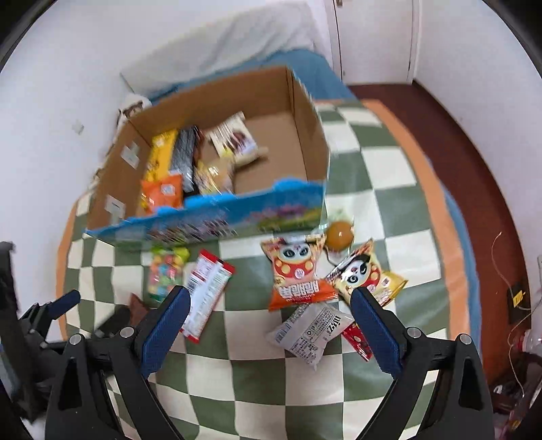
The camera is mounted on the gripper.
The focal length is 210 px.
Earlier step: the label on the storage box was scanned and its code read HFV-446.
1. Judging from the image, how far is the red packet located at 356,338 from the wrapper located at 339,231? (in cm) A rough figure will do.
15cm
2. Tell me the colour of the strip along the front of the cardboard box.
The strip along the front of the box is blue.
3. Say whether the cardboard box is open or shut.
The cardboard box is open.
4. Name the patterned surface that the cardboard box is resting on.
a green-and-white checked cloth
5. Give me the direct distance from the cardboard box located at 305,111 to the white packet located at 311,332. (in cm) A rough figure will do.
31cm
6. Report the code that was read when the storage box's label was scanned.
The code read from the storage box's label was HFV-446.
